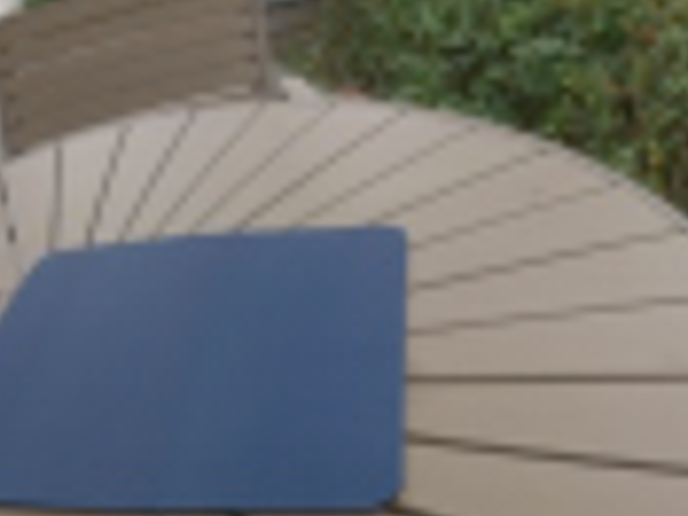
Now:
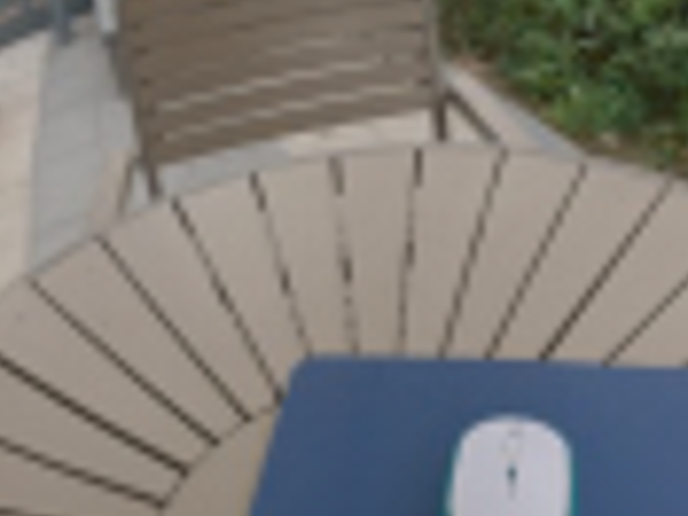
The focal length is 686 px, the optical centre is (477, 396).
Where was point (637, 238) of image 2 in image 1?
[359, 148]
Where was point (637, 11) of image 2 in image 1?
[504, 27]
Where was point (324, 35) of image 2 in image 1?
[165, 46]
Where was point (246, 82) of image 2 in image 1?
[96, 93]
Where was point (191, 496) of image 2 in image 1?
out of view
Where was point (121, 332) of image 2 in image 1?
out of view
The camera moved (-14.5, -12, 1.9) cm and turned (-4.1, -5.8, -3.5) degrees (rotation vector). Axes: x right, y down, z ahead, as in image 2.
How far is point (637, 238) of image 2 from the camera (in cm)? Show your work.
In image 1: (359, 148)
Lens distortion: too large to triangulate
Depth by eye ≈ 48.2 cm
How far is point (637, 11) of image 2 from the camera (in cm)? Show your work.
In image 1: (504, 27)
Lens distortion: too large to triangulate
Depth by eye ≈ 195.2 cm
